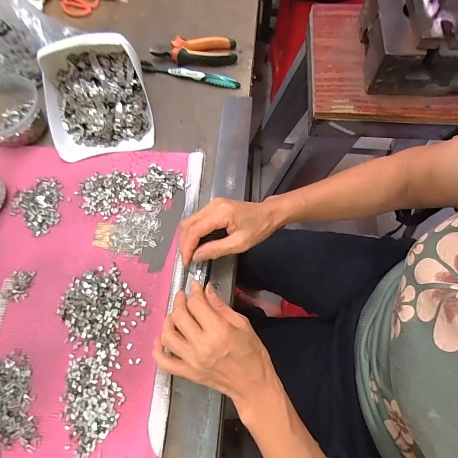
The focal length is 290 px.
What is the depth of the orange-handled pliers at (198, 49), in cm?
52.2
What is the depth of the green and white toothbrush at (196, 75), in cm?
50.7
